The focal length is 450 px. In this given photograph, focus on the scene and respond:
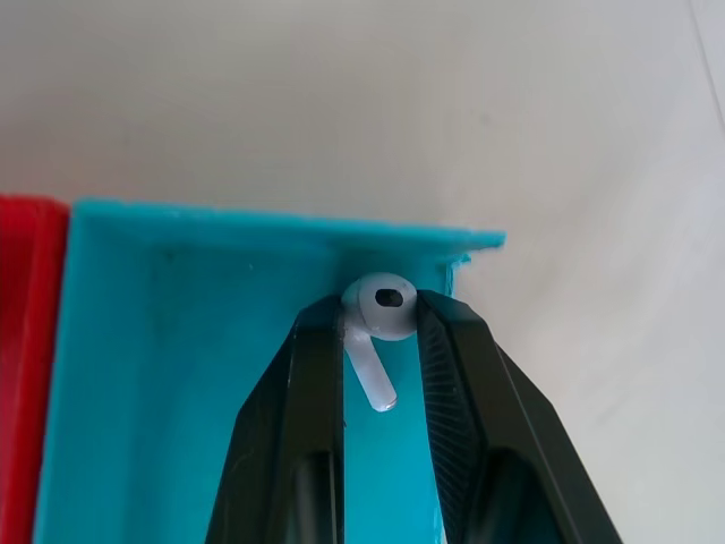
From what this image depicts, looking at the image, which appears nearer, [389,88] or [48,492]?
[48,492]

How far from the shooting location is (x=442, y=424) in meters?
0.07

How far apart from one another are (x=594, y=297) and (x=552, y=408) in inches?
3.17

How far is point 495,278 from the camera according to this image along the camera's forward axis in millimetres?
127

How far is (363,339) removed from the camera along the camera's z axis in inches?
3.89

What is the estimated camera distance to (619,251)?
5.29 inches

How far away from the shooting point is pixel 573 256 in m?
0.13

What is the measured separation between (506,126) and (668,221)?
60 millimetres

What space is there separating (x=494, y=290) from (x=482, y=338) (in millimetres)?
57

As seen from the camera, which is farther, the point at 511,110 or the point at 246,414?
the point at 511,110

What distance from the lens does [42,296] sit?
2.78 inches

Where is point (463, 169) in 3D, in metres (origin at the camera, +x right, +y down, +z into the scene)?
(0.031, -0.029, 0.128)

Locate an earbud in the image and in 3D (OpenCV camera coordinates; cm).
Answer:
[381, 313], at (0.5, 0.9, 9.4)

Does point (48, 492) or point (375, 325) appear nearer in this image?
point (48, 492)

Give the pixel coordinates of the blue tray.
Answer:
(180, 374)

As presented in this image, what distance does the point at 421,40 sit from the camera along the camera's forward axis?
0.13 m

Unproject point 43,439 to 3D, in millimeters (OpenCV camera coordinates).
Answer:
(-51, 27, 72)

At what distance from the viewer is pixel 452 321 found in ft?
0.25

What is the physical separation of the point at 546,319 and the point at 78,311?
116 millimetres
